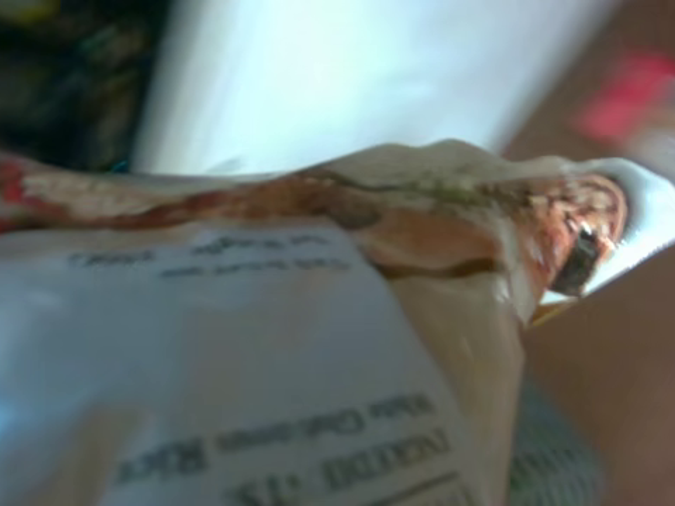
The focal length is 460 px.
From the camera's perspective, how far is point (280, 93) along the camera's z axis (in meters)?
0.421

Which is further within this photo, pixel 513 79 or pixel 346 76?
pixel 513 79

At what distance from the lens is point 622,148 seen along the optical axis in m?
0.437

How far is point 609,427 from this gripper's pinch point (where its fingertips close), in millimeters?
470

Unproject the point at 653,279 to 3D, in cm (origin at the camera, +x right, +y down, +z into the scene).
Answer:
(29.5, 2.4, 43.1)

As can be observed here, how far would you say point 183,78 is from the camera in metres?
0.376

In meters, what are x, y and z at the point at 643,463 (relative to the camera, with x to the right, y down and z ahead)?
(0.285, 0.197, 0.430)

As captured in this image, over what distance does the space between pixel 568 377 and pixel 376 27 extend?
40.5cm

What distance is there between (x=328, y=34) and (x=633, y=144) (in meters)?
0.298

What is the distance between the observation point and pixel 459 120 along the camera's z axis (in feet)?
1.848

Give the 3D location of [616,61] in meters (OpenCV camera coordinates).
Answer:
(0.283, -0.195, 0.466)

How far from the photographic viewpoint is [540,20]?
1.687 feet

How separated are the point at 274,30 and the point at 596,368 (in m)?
0.447

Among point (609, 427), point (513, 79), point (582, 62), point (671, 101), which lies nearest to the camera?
point (671, 101)

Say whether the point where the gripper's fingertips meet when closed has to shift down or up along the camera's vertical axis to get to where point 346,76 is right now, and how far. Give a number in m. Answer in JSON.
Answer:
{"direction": "up", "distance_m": 0.206}

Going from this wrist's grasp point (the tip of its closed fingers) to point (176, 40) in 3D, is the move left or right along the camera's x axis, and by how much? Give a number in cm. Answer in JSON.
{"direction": "left", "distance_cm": 12.7}

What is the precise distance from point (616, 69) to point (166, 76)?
437mm

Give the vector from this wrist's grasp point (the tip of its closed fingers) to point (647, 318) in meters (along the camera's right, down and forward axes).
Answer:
(0.295, 0.027, 0.339)

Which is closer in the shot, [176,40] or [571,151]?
[176,40]

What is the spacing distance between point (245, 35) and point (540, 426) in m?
0.474

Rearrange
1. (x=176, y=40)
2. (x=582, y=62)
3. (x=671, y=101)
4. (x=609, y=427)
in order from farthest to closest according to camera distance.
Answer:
(x=582, y=62) → (x=609, y=427) → (x=671, y=101) → (x=176, y=40)

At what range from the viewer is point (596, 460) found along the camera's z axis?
46.0 centimetres

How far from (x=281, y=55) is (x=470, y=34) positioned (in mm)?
214

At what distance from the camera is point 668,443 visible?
0.417 meters

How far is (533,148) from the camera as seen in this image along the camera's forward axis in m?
0.530

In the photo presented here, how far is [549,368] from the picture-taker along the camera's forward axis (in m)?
0.503
